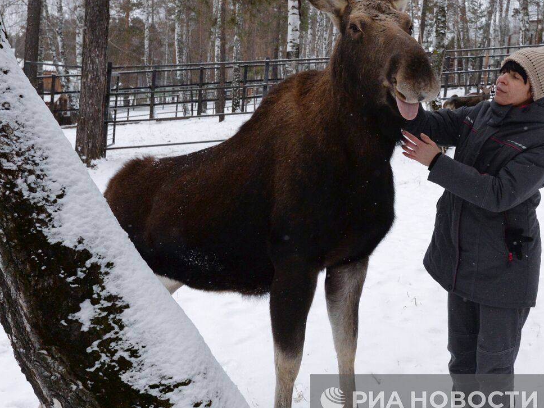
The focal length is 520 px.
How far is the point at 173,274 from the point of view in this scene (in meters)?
2.97

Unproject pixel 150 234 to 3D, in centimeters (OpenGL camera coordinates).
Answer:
(-66, -17, -292)

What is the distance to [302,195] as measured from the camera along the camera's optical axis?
96.3 inches

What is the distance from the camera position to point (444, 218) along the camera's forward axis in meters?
2.71

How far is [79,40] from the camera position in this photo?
20.8 metres

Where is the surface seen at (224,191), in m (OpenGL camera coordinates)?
(-0.24, 0.06, -2.72)

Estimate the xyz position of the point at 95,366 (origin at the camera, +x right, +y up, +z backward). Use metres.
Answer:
(-0.55, -0.52, -1.68)

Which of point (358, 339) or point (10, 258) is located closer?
point (10, 258)

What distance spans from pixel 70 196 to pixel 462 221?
1797 mm

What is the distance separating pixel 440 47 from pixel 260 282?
825 cm

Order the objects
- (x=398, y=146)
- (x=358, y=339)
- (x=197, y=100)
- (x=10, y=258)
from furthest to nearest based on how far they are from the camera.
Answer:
(x=197, y=100) → (x=358, y=339) → (x=398, y=146) → (x=10, y=258)

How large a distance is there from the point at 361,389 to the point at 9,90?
2.72 metres

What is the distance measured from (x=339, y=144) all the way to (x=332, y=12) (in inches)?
27.7

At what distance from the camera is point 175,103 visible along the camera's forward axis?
15.5 meters

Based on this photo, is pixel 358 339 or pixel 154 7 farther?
pixel 154 7

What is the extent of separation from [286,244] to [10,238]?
46.6 inches

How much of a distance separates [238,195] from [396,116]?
34.4 inches

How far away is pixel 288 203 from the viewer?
8.09ft

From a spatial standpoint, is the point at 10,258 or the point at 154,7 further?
the point at 154,7

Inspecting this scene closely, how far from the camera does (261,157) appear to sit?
268 cm

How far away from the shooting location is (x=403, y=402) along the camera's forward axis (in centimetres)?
325

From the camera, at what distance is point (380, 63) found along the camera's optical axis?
228 cm

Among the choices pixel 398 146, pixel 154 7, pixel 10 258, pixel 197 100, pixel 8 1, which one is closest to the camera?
pixel 10 258
